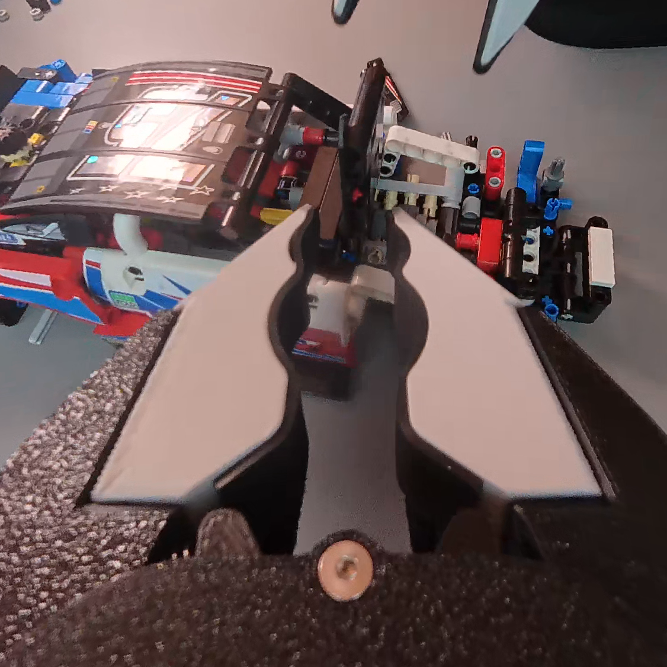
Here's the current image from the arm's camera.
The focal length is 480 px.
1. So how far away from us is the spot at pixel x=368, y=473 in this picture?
18 centimeters.
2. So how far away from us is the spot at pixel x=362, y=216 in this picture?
15 centimeters.
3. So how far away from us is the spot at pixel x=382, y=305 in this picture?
20 centimeters.
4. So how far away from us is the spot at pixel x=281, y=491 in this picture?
8 centimeters.
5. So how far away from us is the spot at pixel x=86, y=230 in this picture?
17 centimeters.
